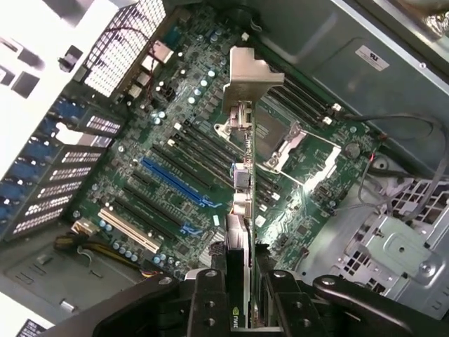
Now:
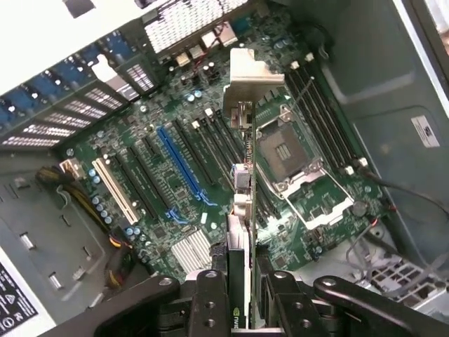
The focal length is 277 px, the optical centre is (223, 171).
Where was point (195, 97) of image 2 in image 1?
[160, 118]
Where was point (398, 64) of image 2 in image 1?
[318, 10]
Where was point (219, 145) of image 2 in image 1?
[201, 151]
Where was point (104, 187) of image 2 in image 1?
[118, 231]
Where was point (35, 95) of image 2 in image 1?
[20, 182]
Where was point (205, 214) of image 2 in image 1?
[215, 216]
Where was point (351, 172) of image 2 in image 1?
[329, 121]
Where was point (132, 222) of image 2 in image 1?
[154, 250]
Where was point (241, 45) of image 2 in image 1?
[180, 54]
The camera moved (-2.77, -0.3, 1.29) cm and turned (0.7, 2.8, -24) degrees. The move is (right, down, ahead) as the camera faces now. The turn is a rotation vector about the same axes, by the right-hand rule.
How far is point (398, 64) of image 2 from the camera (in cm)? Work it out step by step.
Same point in image 1: (318, 10)
Lens distortion: small
Without the rotation = (318, 10) rotated by (-0.7, -2.8, 24) degrees = (358, 66)
Disparity in x = 358 − 398 = -40 px
Pixels from centre = 358 − 223 = 135 px
Depth = (focal length × move right − pixels from centre × move ahead) / disparity = (277 × (-2.77) − 135 × 1.29) / (-40) = (-767.29 − 174.15) / (-40) = -941.44 / (-40) = 23.5 cm
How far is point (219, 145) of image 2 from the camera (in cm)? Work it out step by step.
Same point in image 1: (201, 151)
Lens distortion: small
Without the rotation = (201, 151) rotated by (-0.7, -2.8, 24) degrees = (197, 144)
Disparity in x = 197 − 219 = -22 px
Pixels from centre = 197 − 223 = -26 px
Depth = (focal length × move right − pixels from centre × move ahead) / disparity = (277 × (-2.77) − (-26) × 1.29) / (-22) = (-767.29 − (-33.54)) / (-22) = -733.75 / (-22) = 33.4 cm
